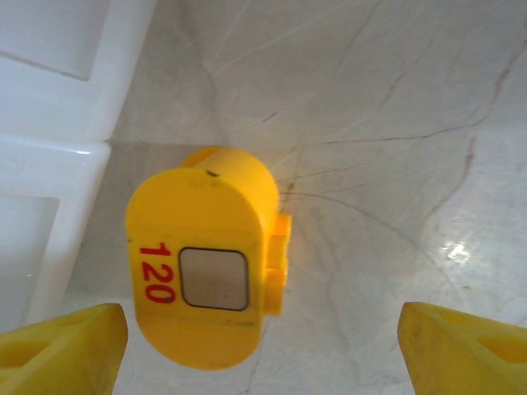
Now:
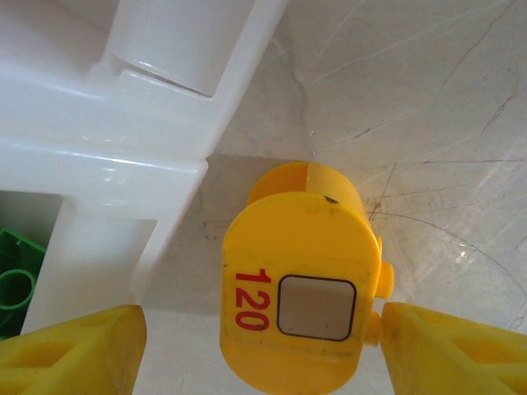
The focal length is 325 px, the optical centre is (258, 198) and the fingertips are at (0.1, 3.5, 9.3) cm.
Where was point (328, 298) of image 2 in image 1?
[223, 268]
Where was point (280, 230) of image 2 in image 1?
[171, 204]
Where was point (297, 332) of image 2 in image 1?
[201, 303]
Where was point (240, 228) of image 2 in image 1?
[138, 204]
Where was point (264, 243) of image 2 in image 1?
[159, 218]
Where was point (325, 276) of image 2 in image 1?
[217, 247]
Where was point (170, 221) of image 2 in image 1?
[74, 200]
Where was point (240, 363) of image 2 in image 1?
[156, 336]
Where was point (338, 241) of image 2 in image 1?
[222, 212]
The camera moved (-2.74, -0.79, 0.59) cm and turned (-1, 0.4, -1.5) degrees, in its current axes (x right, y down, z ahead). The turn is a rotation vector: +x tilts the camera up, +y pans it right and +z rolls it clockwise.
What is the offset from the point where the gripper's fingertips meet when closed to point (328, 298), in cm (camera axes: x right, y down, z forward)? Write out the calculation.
In image 1: (223, 268)
Lens distortion: small
With the camera's turn undone = (223, 268) rotated by (1, -0.4, 1.5) degrees = (219, 261)
Disparity in x = 219 - 328 = -109 px
Pixels from centre = 219 - 258 = -39 px
Depth = (focal length * move right - pixels from centre * move ahead) / disparity = (325 * (-2.74) - (-39) * 0.59) / (-109) = (-890.5 - (-23.01)) / (-109) = -867.49 / (-109) = 8.0 cm
Right of the camera = (x - centre x) * depth / focal length = (328 - 258) * 8.0 / 325 = 1.7 cm
Down from the camera = (y - centre y) * depth / focal length = (298 - 198) * 8.0 / 325 = 2.5 cm
Offset = (right, down, depth) - fingertips = (1.7, 2.5, 8.0) - (0.1, 3.5, 9.3) = (1.6, -1.0, -1.3) cm
Would the fingertips close on that exact spot? maybe
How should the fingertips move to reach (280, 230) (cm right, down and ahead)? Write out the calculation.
In image 1: (171, 204)
Lens distortion: small
With the camera's turn undone = (171, 204) rotated by (1, -0.4, 1.5) degrees = (169, 196)
Disparity in x = 169 - 280 = -111 px
Pixels from centre = 169 - 258 = -89 px
Depth = (focal length * move right - pixels from centre * move ahead) / disparity = (325 * (-2.74) - (-89) * 0.59) / (-111) = (-890.5 - (-52.51)) / (-111) = -837.99 / (-111) = 7.5 cm
Right of the camera = (x - centre x) * depth / focal length = (280 - 258) * 7.5 / 325 = 0.5 cm
Down from the camera = (y - centre y) * depth / focal length = (230 - 198) * 7.5 / 325 = 0.7 cm
Offset = (right, down, depth) - fingertips = (0.5, 0.7, 7.5) - (0.1, 3.5, 9.3) = (0.4, -2.8, -1.8) cm
Would the fingertips close on that exact spot? no
